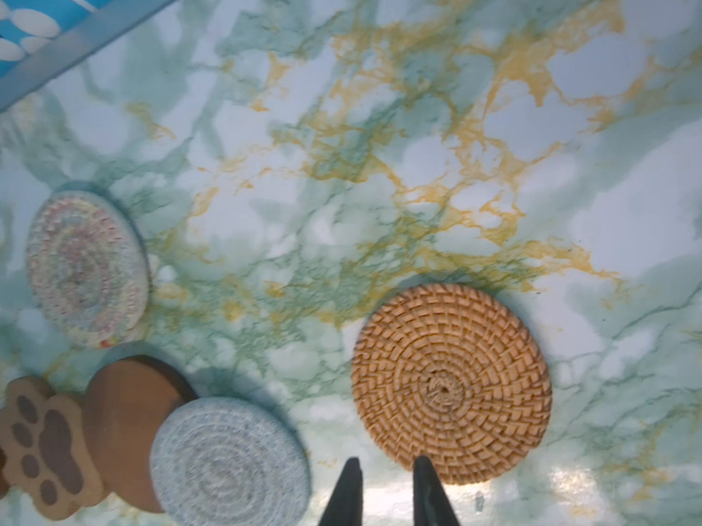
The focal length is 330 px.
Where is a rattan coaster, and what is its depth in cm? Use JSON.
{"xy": [449, 369], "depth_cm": 17.6}
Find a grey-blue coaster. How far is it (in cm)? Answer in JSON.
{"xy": [228, 461], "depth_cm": 21.4}
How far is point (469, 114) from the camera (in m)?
0.163
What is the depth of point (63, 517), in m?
0.270
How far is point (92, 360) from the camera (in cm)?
24.8
